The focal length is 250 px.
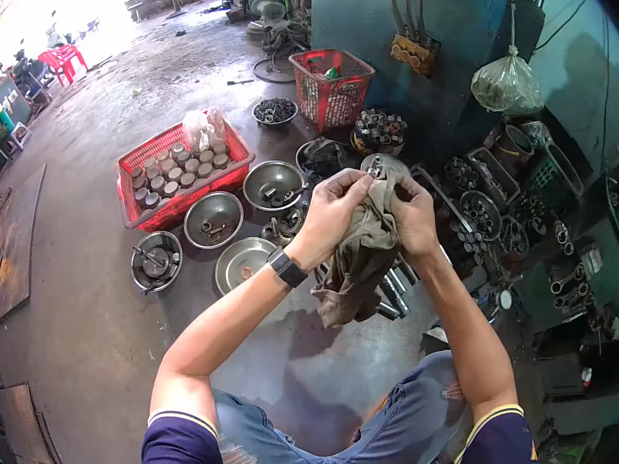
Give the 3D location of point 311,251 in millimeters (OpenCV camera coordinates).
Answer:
(3, 23, 289)

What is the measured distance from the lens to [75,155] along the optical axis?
96.0 centimetres

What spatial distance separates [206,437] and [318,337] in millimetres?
495

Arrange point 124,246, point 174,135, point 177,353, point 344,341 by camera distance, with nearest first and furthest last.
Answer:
point 177,353, point 344,341, point 124,246, point 174,135

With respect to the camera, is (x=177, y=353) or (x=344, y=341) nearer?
(x=177, y=353)

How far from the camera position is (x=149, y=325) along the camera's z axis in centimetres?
64.0

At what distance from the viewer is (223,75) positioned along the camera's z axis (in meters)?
1.207

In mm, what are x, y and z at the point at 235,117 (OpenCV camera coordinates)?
(-324, -516, 1014)

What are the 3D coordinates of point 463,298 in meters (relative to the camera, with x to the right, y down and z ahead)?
(0.194, 0.082, 0.263)

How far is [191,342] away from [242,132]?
92.1cm

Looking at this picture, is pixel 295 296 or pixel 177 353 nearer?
pixel 177 353

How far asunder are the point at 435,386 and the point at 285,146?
3.025ft

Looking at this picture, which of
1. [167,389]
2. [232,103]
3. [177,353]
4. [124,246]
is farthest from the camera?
[232,103]

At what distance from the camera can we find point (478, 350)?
9.17 inches

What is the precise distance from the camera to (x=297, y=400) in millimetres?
579

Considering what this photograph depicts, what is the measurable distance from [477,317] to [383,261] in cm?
16.1

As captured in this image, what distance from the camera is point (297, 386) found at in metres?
0.597

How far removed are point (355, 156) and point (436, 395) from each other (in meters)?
0.726

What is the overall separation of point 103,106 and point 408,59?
6.113ft

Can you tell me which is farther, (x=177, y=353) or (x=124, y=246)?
(x=124, y=246)

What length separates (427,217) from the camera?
0.287 m

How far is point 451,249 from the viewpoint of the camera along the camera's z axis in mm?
728

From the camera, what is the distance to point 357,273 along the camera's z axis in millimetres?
354
